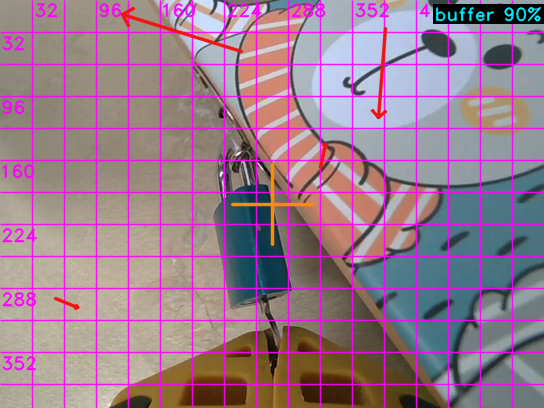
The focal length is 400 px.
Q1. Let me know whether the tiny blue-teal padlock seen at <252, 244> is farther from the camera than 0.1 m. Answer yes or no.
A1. No.

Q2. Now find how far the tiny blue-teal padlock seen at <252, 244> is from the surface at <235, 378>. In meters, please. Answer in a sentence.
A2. From the surface at <235, 378> to the tiny blue-teal padlock seen at <252, 244> it is 0.025 m.

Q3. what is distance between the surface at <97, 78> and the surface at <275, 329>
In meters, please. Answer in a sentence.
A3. The segment joining the surface at <97, 78> and the surface at <275, 329> has a length of 0.154 m.

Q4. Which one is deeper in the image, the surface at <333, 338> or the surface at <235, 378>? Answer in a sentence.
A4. Comparing the surface at <333, 338> and the surface at <235, 378>, the more distant object is the surface at <333, 338>.

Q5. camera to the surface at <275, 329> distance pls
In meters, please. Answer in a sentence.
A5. The z-distance from the camera to the surface at <275, 329> is 0.091 m.

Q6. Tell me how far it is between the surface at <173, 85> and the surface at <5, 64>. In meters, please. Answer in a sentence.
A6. The distance separating the surface at <173, 85> and the surface at <5, 64> is roughly 0.118 m.

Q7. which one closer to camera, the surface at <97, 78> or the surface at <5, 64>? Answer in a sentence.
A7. Depth-wise, of the surface at <97, 78> and the surface at <5, 64>, the nearer is the surface at <97, 78>.

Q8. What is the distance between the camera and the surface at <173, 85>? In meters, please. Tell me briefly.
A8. The surface at <173, 85> is at a depth of 0.169 m.

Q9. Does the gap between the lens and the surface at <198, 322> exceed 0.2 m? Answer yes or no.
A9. No.

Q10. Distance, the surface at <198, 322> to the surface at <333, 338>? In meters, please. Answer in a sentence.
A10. The Euclidean distance from the surface at <198, 322> to the surface at <333, 338> measures 0.043 m.

